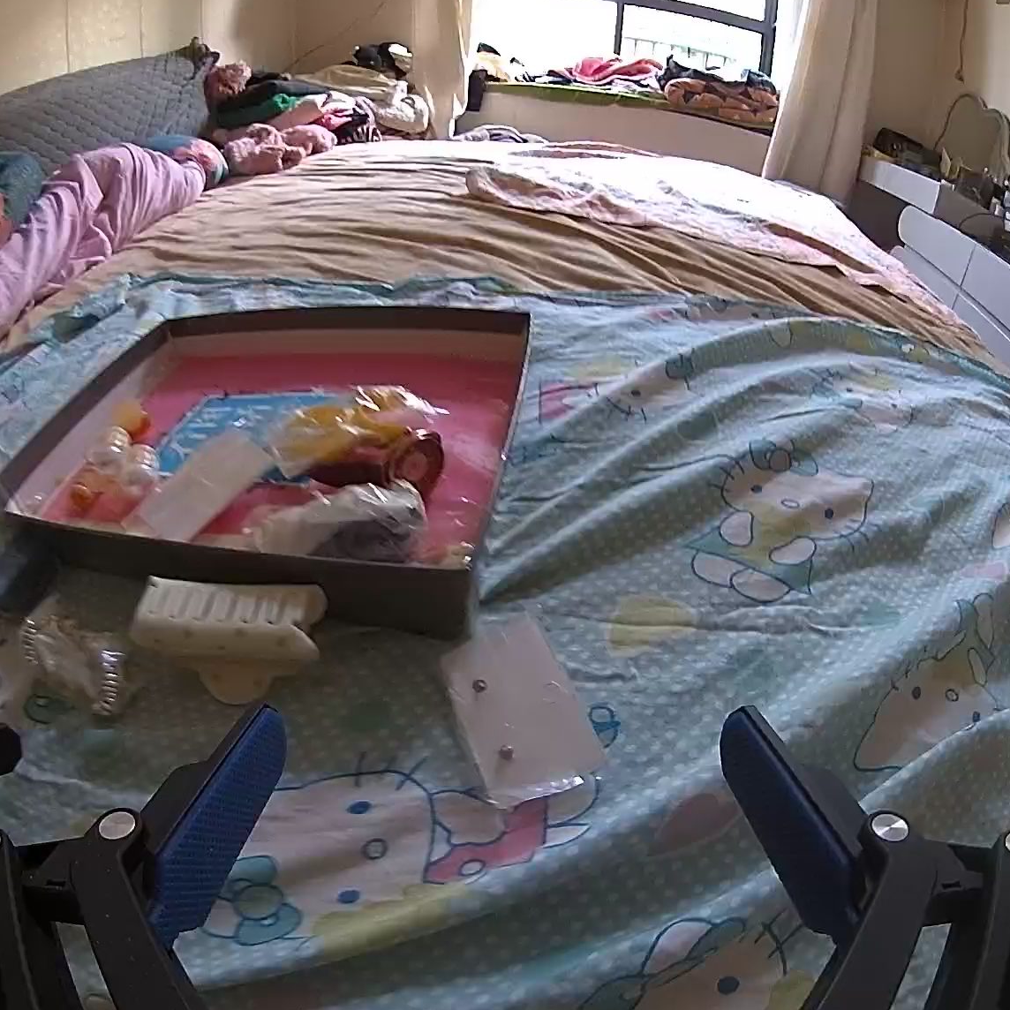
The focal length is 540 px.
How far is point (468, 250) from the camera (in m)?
0.527
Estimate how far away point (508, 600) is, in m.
0.224
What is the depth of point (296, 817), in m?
0.157
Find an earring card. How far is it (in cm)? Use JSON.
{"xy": [522, 710], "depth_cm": 18.4}
